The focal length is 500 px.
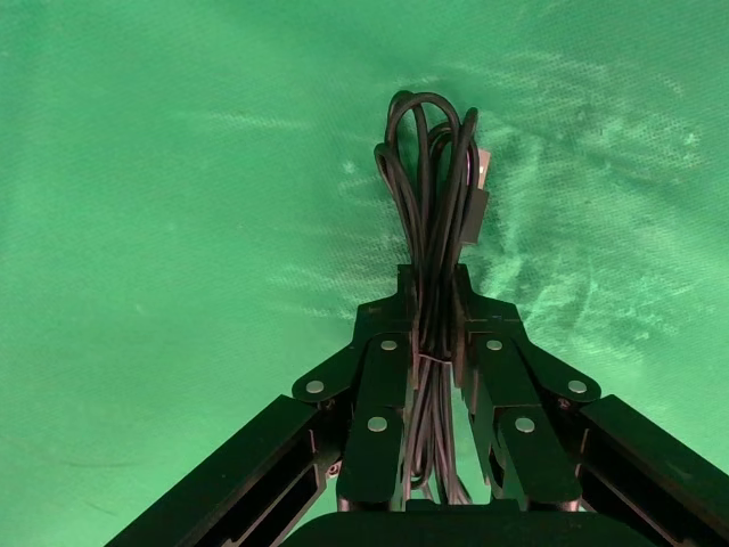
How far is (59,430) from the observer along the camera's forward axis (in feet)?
0.588

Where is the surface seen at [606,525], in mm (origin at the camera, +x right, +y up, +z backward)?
(31, -32, -60)

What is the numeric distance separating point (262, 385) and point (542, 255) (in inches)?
4.12

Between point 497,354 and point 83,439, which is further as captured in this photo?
point 83,439

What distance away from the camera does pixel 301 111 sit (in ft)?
0.478

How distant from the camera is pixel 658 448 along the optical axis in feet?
0.262

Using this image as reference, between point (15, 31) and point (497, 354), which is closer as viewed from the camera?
point (497, 354)

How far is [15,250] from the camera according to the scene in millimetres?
159

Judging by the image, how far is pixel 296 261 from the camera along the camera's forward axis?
16.0 cm

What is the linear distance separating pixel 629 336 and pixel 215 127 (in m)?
0.153

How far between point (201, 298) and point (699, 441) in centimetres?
19.4

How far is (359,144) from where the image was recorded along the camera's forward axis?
0.148 metres

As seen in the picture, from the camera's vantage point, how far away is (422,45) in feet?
0.459

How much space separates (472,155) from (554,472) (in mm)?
96

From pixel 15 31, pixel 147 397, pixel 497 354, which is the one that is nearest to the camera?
pixel 497 354

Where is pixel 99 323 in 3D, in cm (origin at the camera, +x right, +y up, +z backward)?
(-8.5, -1.6, -16.6)

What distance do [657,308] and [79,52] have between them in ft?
0.641

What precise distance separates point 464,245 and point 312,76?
6.6 centimetres

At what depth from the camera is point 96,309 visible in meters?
0.165

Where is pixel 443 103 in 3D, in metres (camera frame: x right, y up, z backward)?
(0.023, 0.049, -0.142)

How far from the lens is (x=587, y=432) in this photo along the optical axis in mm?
90

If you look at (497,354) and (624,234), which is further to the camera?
(624,234)

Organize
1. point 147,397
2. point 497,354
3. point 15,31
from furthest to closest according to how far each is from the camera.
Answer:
1. point 147,397
2. point 15,31
3. point 497,354
